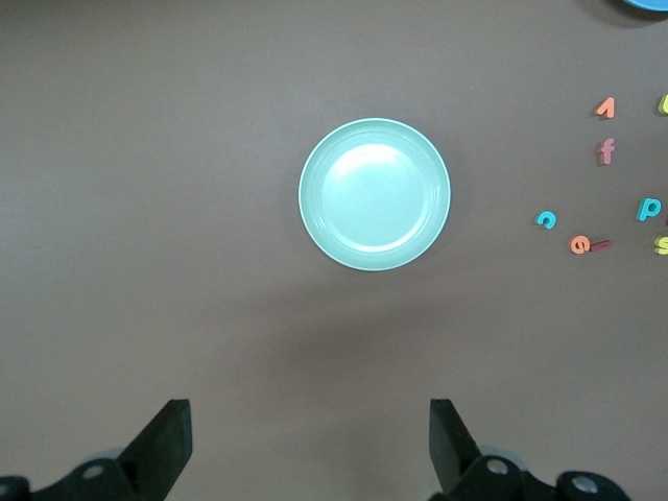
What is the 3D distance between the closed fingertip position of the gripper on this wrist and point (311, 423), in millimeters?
479

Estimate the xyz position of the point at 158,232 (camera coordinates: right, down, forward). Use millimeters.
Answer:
(-248, -32, 559)

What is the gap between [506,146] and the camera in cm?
54.0

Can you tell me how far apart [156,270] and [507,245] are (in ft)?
1.62

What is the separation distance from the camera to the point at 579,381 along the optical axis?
1.943 ft

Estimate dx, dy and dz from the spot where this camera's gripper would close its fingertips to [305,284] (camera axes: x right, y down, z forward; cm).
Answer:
(-3.5, -2.1, 40.6)

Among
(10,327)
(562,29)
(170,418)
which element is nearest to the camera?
(170,418)

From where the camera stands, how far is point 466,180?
54.7 centimetres

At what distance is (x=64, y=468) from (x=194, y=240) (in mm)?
415

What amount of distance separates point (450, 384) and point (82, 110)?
0.64m

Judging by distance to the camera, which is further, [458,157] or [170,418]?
[458,157]

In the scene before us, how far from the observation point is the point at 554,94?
52.9 centimetres

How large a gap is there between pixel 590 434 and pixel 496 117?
0.49m

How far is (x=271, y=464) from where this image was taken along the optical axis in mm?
615

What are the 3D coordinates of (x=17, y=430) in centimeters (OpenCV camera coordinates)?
(-48.3, 26.5, 60.6)

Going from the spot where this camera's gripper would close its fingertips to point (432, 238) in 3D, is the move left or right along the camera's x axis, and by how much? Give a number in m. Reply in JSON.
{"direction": "right", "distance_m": 0.137}

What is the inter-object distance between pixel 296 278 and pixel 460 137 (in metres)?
0.29

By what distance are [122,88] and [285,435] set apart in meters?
0.54

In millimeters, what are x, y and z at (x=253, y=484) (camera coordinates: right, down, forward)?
(-130, 355, 620)

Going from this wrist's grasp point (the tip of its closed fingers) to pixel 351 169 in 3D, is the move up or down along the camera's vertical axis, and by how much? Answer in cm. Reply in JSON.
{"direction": "up", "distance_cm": 17.6}

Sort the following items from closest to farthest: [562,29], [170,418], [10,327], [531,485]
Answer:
[531,485]
[170,418]
[562,29]
[10,327]

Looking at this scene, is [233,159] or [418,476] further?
[418,476]

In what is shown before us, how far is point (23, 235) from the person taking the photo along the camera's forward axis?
560 millimetres

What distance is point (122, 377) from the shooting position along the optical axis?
0.59 metres

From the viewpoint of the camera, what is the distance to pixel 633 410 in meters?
0.60

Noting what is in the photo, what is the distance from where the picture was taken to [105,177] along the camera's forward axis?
1.794ft
